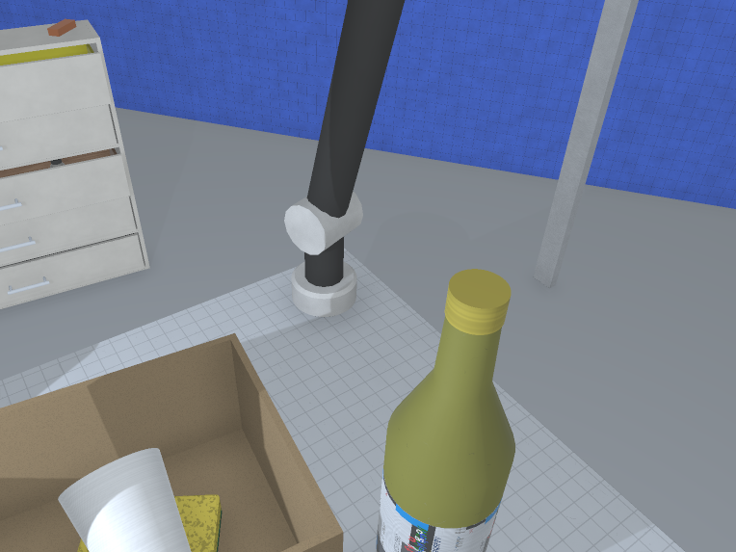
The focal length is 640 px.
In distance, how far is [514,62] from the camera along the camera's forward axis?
251.6cm

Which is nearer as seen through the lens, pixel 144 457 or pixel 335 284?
pixel 144 457

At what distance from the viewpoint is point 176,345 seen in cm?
68.9

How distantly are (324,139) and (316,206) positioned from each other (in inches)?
3.08

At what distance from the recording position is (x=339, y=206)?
0.653m

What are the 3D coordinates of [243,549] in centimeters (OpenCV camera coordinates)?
(-10.0, 21.8, 51.2)

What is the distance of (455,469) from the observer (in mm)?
349

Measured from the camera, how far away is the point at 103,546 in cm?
43.0

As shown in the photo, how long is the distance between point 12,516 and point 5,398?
140 mm

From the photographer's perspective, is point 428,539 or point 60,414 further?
point 60,414

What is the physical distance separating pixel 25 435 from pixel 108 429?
61 millimetres

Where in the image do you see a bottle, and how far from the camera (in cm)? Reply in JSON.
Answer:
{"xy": [450, 440], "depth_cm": 34.5}

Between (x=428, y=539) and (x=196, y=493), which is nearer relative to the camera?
(x=428, y=539)

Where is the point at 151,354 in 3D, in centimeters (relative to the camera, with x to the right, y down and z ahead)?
(-22.9, 8.3, 67.7)

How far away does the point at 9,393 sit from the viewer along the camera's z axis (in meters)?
0.628

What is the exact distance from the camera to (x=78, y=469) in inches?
20.91

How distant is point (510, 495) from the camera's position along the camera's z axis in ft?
1.851

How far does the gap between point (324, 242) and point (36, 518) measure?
0.353 meters
